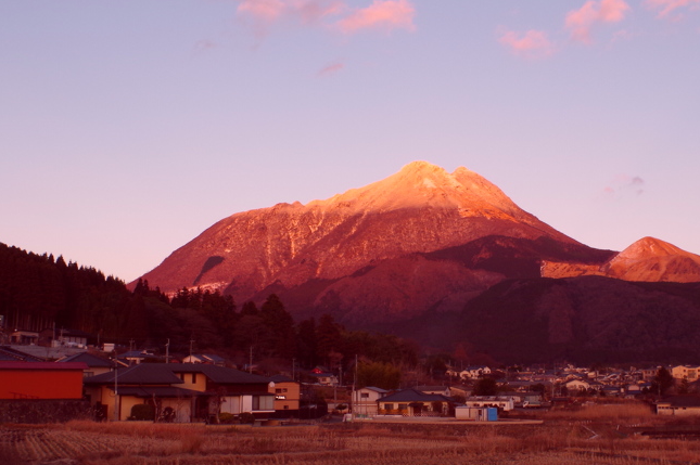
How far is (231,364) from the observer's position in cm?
7042

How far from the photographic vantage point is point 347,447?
1044 inches

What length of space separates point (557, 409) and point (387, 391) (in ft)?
40.2

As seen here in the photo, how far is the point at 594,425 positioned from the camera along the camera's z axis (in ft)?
136

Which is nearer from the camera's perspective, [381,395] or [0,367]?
[0,367]

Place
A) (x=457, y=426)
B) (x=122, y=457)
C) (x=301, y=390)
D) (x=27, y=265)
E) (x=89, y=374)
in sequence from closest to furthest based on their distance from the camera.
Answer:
(x=122, y=457) < (x=457, y=426) < (x=89, y=374) < (x=301, y=390) < (x=27, y=265)

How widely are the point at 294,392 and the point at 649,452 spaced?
33.8 meters

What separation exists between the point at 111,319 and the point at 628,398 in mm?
48055

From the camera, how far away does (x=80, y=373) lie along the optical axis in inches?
1583

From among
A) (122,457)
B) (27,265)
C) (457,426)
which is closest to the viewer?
(122,457)

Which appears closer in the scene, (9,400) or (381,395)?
(9,400)

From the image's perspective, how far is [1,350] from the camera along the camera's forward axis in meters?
44.2

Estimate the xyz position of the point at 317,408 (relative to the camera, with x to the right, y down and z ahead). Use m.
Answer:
(-1.87, 10.43, 50.16)

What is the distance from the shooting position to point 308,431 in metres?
33.1

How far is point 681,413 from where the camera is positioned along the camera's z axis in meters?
54.4

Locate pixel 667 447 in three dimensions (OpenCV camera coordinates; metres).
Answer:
(10.01, 6.78, 25.63)

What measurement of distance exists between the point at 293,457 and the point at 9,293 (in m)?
58.0

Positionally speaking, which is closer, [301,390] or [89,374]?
[89,374]

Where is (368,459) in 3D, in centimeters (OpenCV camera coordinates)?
(52, 616, 2285)

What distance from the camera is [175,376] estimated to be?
4672 cm

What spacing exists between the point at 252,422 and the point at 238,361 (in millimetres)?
37357

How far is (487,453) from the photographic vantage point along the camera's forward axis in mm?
23899

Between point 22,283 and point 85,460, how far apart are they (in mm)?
57184
